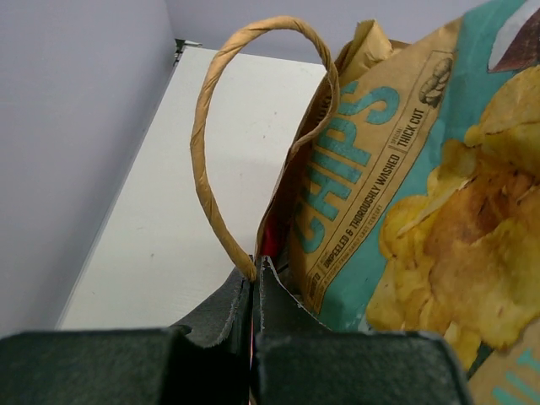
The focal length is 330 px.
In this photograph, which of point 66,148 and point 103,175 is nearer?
point 66,148

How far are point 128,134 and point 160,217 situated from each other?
0.181 metres

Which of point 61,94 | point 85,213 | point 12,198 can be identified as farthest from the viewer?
point 85,213

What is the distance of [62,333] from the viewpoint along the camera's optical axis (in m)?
0.033

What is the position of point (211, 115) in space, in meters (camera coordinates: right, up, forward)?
(-0.116, 0.164, 0.596)

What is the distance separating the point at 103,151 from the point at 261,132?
0.843 feet

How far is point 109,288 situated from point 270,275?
1.278ft

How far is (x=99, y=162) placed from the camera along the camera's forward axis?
1.636 feet

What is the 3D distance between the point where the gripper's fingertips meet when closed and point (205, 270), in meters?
0.319

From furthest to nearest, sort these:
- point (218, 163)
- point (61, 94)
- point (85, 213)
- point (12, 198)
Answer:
1. point (218, 163)
2. point (85, 213)
3. point (61, 94)
4. point (12, 198)

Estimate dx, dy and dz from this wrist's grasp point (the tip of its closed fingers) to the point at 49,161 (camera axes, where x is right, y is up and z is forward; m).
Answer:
(-0.268, 0.078, 0.248)

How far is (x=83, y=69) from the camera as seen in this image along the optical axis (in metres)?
0.437

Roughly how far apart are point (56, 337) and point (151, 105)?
0.661m

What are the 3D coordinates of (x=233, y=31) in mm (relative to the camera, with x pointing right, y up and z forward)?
(-89, 367, 690)

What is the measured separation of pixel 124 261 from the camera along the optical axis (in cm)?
44.8

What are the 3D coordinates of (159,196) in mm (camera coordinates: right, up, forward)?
(-178, 14, 505)

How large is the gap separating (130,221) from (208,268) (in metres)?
0.140

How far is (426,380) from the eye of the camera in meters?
0.031

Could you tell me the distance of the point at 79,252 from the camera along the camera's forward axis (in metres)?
0.465

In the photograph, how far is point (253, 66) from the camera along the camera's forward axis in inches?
26.51

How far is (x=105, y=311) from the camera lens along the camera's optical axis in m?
0.412

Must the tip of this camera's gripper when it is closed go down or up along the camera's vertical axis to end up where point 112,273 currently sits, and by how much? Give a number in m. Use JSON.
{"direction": "down", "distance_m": 0.067}

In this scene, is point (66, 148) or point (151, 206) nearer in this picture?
point (66, 148)

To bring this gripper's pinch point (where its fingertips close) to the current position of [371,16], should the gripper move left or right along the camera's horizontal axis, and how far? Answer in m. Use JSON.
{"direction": "right", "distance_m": 0.193}

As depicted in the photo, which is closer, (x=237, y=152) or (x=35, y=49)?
(x=35, y=49)

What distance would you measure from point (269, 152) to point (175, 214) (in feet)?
0.618

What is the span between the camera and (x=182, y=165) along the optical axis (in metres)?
0.536
